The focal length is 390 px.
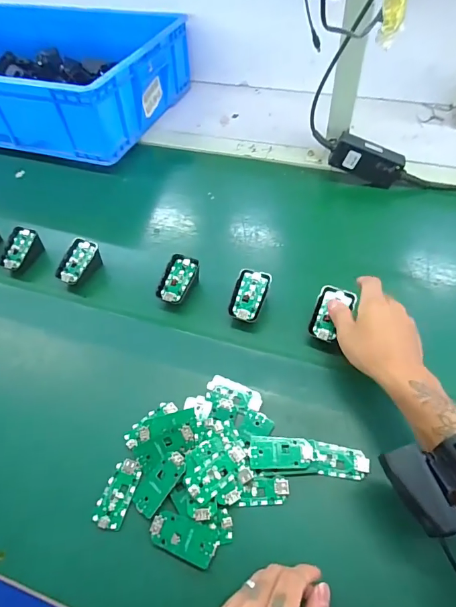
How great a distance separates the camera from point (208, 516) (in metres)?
0.376

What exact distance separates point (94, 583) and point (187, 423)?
16.4cm

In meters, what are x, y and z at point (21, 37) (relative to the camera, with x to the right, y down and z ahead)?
(-0.573, -0.740, 1.085)

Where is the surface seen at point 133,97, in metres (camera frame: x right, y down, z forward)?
(-0.179, -0.392, 0.743)

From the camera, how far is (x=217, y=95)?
91.1 centimetres

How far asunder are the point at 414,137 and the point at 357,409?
0.593 metres

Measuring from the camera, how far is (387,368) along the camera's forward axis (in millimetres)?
380

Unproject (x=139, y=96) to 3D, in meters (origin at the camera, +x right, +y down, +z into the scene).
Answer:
(-0.171, -0.402, 0.759)

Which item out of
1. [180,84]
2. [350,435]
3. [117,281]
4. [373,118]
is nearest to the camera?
[350,435]

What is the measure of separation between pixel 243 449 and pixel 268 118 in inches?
28.03

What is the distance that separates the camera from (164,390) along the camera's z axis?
20.14 inches

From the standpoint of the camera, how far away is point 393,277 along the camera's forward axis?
1222 millimetres

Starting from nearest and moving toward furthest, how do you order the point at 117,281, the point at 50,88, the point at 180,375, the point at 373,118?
the point at 180,375, the point at 117,281, the point at 50,88, the point at 373,118

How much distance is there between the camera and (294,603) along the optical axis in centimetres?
29.1

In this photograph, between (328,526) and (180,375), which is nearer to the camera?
(328,526)

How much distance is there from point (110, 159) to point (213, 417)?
540mm

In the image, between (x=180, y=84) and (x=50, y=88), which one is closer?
(x=50, y=88)

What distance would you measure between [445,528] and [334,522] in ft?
0.348

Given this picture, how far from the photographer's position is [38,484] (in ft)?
1.367

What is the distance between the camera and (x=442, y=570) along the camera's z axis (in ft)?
1.117

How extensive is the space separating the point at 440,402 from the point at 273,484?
177 mm

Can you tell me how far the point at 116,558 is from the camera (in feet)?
1.210

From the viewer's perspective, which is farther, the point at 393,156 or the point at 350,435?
the point at 393,156
